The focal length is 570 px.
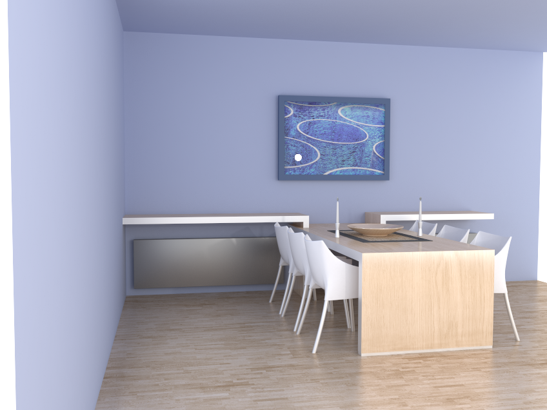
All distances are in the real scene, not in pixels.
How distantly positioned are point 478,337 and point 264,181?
2822mm

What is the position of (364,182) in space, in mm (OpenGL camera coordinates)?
(1007, 254, -6354)

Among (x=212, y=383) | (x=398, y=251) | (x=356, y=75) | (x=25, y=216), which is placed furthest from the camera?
(x=356, y=75)

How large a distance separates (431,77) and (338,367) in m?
3.94

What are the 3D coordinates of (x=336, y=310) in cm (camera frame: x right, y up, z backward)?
(58, -98, -529)

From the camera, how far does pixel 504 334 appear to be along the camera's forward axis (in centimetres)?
449

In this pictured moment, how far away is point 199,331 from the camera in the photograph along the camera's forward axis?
4.59 metres

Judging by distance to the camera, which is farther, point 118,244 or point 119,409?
point 118,244

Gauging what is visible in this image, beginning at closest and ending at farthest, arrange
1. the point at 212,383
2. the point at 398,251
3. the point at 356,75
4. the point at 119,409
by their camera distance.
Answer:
the point at 119,409 < the point at 212,383 < the point at 398,251 < the point at 356,75

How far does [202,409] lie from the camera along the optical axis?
10.0 feet

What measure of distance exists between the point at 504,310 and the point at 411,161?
1953 mm

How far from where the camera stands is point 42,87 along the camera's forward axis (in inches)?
68.8

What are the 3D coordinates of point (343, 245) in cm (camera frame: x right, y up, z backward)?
(53, -31, -432)

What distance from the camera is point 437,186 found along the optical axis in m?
6.53

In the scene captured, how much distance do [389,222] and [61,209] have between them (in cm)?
484

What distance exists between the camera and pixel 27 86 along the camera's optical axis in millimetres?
1551

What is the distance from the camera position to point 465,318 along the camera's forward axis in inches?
161

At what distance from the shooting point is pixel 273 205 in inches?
243

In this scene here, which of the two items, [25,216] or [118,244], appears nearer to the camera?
[25,216]

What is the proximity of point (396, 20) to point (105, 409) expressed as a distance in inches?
164

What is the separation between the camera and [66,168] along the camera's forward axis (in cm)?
220

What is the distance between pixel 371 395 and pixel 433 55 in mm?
4393

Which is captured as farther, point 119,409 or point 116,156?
point 116,156
